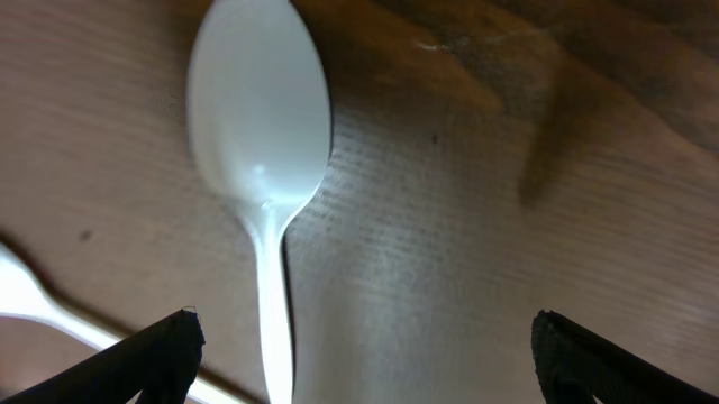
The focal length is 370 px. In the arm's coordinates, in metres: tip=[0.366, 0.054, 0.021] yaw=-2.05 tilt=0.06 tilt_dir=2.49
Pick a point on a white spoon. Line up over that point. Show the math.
White spoon: at (28, 303)
Spot straight below the gripper: (361, 257)
Gap right in the picture ≈ -0.122 m
Gap up in the picture ≈ -0.022 m
Picture right, in the arm's axes = (cos(yaw), sin(yaw)) = (cos(-2.05), sin(-2.05)) = (-0.461, -0.887)
Picture up, in the arm's axes = (-sin(yaw), cos(yaw)) = (0.887, -0.461)
Move = gap right · picture right + gap up · picture up = -0.122 · (-0.461, -0.887) + (-0.022) · (0.887, -0.461) = (0.037, 0.118) m
Goal = tip + move = (0.366, 0.054) + (0.037, 0.118) = (0.403, 0.172) m
Distance to move = √(0.037² + 0.118²) = 0.124 m
Lined up already (within 0.02 m)? 0.124 ≥ 0.02, so no
